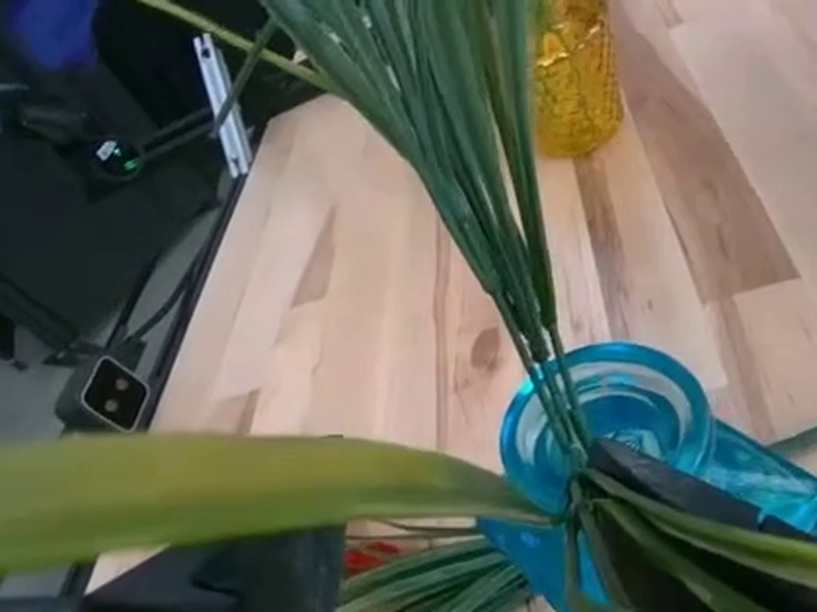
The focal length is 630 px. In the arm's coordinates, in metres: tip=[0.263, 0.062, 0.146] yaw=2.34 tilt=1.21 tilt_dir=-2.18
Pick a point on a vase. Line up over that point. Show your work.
Vase: pixel (576, 67)
Where the gripper would land: below the image
Error right in the image ~ 0.053 m
Error up in the image ~ 0.322 m
Image right, in the arm's axes = (cos(yaw), sin(yaw)) = (cos(2.34), sin(2.34)) = (-0.696, 0.718)
Image up, in the arm's axes = (-sin(yaw), cos(yaw)) = (-0.718, -0.696)
Move = error right * image right + error up * image up = 0.053 * (-0.696, 0.718) + 0.322 * (-0.718, -0.696) = (-0.268, -0.186) m
New position = tip + move = (0.263, 0.062) + (-0.268, -0.186) = (-0.005, -0.124) m
Distance to move = sqrt((-0.268)**2 + (-0.186)**2) = 0.326 m
Lined up already (within 0.02 m)? 0.326 >= 0.02, so no
